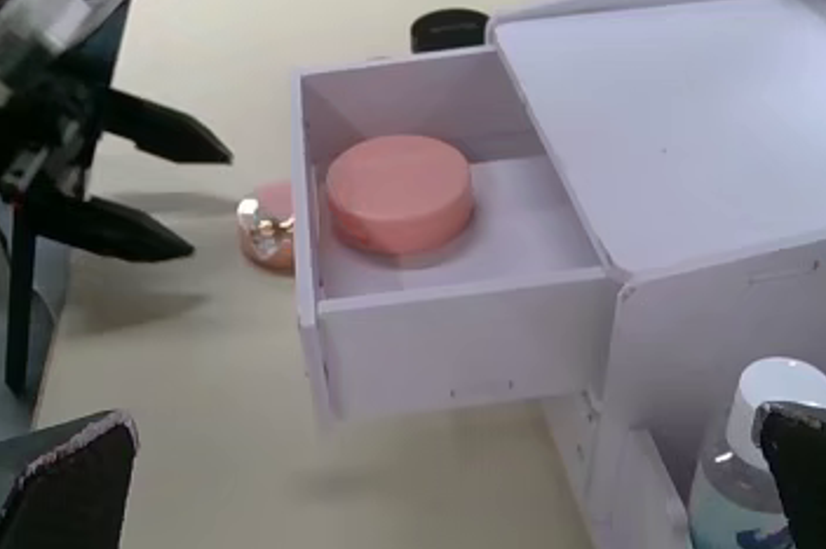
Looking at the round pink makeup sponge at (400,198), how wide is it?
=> 5.2cm
